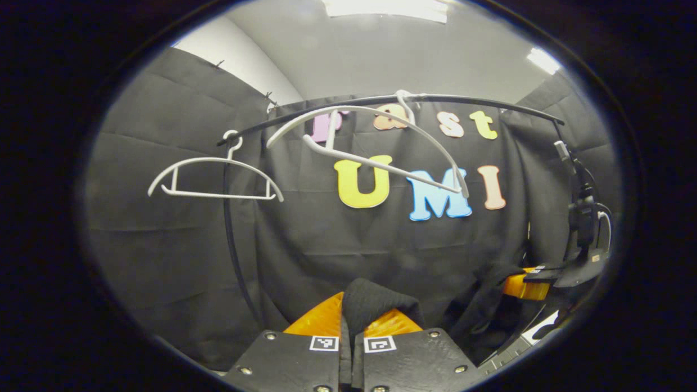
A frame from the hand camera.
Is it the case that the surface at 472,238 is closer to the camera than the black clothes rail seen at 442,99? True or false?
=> false
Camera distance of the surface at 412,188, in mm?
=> 797 millimetres
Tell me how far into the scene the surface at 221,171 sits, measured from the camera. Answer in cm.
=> 77.3 centimetres
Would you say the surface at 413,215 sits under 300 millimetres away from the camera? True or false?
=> false
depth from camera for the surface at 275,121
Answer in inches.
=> 13.8 inches
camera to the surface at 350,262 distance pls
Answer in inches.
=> 29.4 inches
